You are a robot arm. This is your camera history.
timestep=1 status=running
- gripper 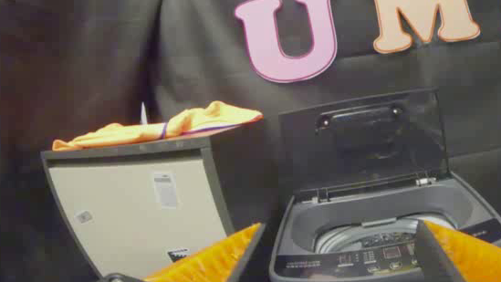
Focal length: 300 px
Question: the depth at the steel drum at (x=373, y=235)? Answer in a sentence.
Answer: The steel drum at (x=373, y=235) sits about 43.5 centimeters away.

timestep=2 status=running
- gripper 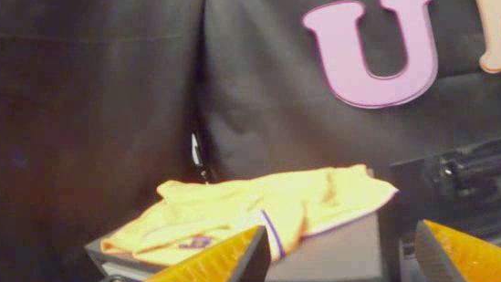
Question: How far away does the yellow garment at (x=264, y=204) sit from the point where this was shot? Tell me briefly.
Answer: Roughly 38.5 centimeters.

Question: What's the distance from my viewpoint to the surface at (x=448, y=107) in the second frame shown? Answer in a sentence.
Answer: I'd say 55.4 centimeters.

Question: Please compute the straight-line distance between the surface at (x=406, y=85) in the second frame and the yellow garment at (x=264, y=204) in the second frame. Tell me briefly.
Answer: Just about 44.4 centimeters.

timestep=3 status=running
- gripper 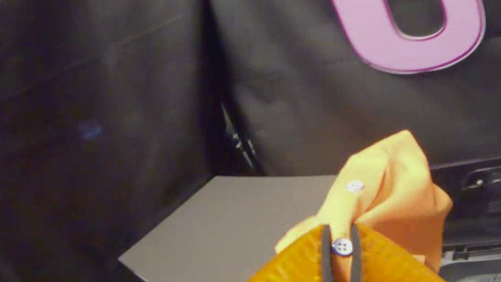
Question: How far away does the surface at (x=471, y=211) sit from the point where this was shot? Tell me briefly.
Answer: About 33.9 centimeters.

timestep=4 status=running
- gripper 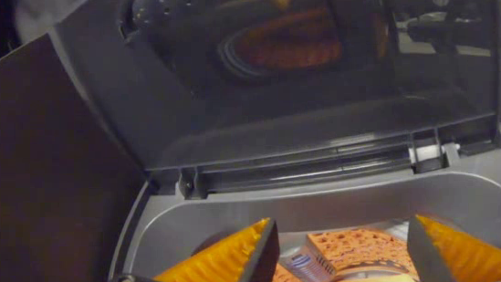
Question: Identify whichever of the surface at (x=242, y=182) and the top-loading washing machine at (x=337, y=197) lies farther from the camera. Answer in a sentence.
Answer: The surface at (x=242, y=182) is further.

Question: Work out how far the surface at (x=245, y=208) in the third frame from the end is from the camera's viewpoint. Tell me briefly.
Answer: Roughly 38.5 centimeters from the viewpoint.

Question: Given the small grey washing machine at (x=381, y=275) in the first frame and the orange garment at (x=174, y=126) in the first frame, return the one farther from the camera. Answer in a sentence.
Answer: My answer is the orange garment.

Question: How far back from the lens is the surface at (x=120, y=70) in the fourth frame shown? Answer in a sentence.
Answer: The depth is 24.3 centimeters.

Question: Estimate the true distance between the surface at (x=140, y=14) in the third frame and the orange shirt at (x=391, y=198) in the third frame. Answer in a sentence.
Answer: It's about 63.2 centimeters.

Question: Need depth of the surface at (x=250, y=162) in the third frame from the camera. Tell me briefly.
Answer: Approximately 80.6 centimeters.

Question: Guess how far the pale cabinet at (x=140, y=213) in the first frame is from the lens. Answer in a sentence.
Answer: It's 43.5 centimeters away.

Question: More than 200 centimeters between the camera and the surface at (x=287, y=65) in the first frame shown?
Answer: no

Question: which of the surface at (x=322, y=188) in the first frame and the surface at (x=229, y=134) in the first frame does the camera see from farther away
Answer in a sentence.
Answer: The surface at (x=322, y=188) in the first frame is further away.

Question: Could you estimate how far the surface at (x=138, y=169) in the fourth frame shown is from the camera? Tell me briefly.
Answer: Maybe 33.4 centimeters.

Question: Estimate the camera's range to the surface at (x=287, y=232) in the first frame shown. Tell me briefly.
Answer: 50.3 centimeters or so.

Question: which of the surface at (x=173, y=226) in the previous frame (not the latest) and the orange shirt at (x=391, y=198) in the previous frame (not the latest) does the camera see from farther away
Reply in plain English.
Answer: The surface at (x=173, y=226) in the previous frame (not the latest), by depth.

